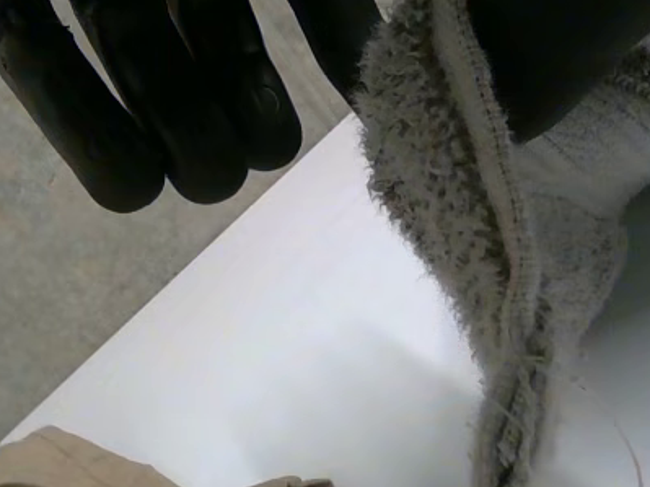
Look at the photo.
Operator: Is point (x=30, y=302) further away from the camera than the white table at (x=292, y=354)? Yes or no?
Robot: yes
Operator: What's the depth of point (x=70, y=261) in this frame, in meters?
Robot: Close to 0.603 meters.
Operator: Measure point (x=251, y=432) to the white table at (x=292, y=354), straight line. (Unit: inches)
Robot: Just about 2.2 inches.
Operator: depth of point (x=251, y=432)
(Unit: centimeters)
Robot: 35.3 centimeters.
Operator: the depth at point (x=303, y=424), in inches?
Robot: 13.1 inches, roughly.
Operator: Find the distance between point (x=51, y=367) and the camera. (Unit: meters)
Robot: About 0.621 meters from the camera.
